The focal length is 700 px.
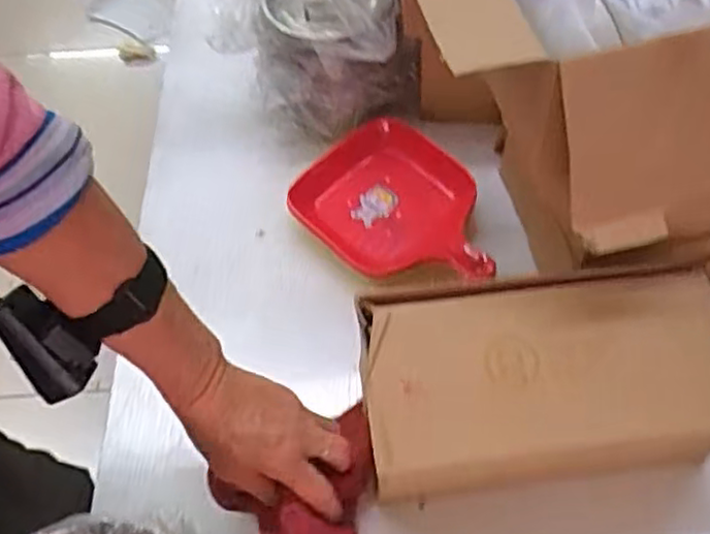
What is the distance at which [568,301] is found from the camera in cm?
51.8

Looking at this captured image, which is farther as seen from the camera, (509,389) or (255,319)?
(255,319)

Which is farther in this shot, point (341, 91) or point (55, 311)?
point (341, 91)

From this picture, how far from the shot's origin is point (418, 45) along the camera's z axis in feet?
2.26

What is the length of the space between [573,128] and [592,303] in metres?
0.15

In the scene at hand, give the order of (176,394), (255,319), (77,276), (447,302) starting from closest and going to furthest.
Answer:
(77,276) → (176,394) → (447,302) → (255,319)

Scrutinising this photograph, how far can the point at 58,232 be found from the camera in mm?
404

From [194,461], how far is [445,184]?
0.35m

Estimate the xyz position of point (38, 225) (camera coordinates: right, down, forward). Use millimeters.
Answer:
(-164, -22, 373)

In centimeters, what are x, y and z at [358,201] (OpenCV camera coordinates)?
(0.4, -6.6, 70.6)

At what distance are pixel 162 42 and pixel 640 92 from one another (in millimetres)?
1403

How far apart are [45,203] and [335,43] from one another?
1.156ft

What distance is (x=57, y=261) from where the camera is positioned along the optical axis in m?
0.41

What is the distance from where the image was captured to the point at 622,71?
1.351 ft

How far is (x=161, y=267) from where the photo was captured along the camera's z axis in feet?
1.49

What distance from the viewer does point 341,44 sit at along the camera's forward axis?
640 millimetres

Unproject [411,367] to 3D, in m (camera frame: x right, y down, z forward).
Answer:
(0.040, 0.069, 0.494)

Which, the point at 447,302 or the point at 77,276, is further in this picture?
the point at 447,302

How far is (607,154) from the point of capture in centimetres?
44.8

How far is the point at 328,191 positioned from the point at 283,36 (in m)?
0.16

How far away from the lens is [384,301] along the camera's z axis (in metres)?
0.54

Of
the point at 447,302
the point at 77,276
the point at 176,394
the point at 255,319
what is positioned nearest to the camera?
the point at 77,276

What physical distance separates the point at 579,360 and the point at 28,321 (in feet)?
1.17
